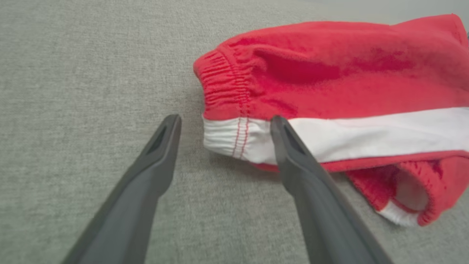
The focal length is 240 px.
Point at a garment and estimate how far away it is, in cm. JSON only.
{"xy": [377, 87], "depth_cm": 14.6}
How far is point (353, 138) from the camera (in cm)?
12.3
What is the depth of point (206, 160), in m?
0.127
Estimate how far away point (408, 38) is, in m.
0.143
